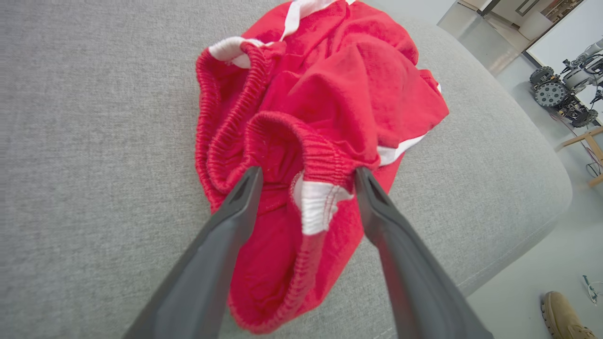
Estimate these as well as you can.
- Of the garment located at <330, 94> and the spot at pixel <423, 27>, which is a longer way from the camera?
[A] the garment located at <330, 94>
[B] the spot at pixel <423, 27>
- B
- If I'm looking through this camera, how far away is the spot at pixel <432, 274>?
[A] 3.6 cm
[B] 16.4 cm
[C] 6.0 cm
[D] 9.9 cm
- C
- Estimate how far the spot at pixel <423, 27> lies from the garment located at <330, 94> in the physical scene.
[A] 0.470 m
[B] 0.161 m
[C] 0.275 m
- A
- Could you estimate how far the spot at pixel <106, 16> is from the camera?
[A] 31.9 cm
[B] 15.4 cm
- B
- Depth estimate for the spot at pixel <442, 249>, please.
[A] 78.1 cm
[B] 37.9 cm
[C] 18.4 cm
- C
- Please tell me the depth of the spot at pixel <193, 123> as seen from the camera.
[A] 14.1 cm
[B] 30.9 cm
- A
